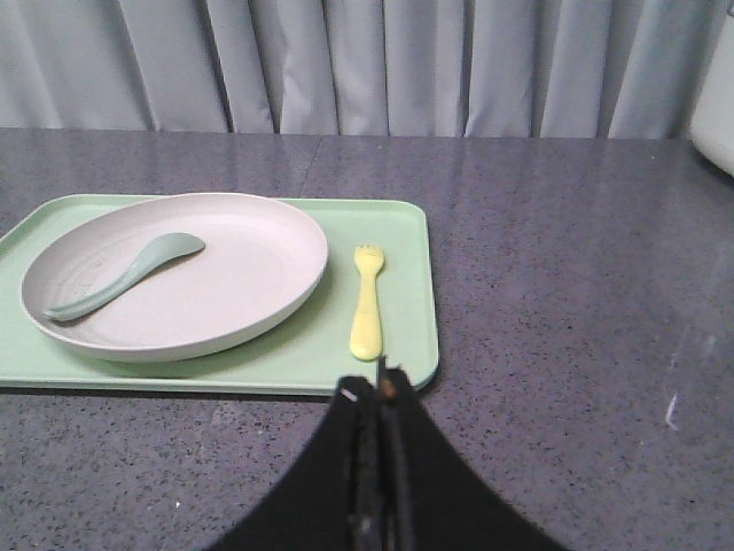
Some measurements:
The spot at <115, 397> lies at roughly 35 cm from the camera.
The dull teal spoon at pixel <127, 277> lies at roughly 44 cm from the camera.
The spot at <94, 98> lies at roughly 77 cm from the camera.
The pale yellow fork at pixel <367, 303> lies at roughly 43 cm from the camera.
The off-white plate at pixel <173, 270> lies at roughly 46 cm from the camera.
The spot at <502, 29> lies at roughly 69 cm from the camera.
